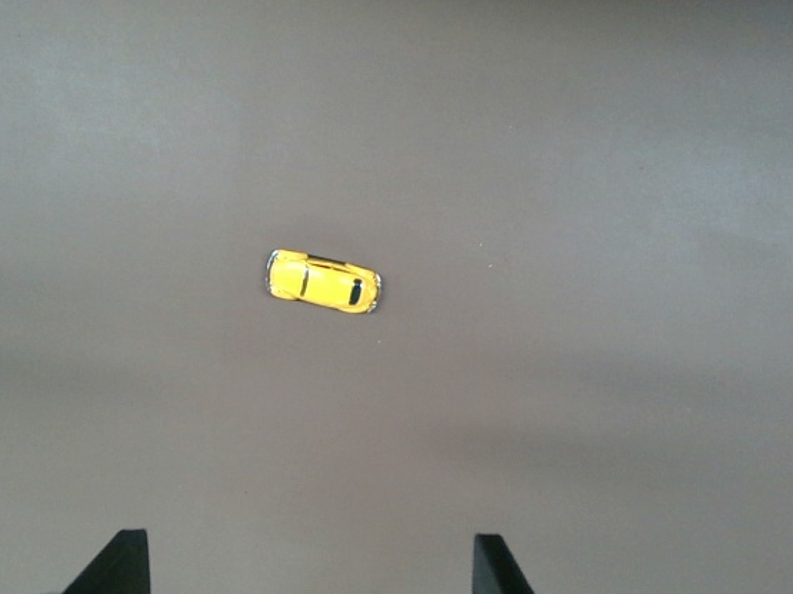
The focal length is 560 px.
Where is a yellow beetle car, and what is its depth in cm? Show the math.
Location: (302, 277)
Opposite edges: (267, 270), (379, 293)
Size in the image = √((379 − 267)² + (293 − 270)²) = 114 px
Actual size ≈ 11.1 cm
Depth = focal length × actual size ÷ size in the image = 560 × 11.1 ÷ 114 = 54.5 cm
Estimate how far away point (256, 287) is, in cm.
56.3
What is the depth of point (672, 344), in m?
0.558
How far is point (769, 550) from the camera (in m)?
0.609
